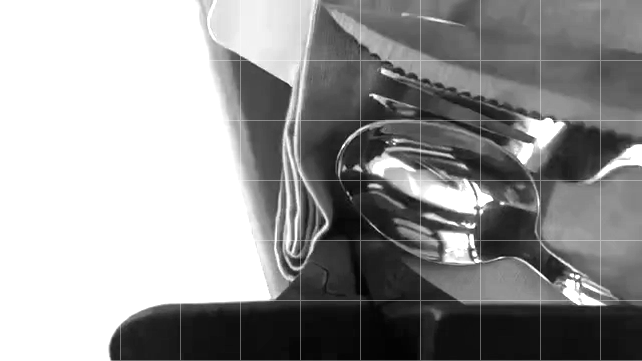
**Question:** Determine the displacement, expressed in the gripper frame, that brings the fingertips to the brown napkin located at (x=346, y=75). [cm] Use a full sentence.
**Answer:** The three-part move needed to put the fingertips on the brown napkin located at (x=346, y=75) is 0.3 centimetres left, 5.3 centimetres up and 0.6 centimetres forward.

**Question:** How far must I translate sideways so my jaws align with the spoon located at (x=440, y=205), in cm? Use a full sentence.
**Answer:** To line the gripper up with the spoon located at (x=440, y=205), it needs to move 2.5 centimetres right.

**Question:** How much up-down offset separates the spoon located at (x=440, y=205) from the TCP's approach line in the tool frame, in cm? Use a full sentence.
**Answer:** The up/down offset of the spoon located at (x=440, y=205) from the tool axis, in the end effector's frame, is 1.6 centimetres up.

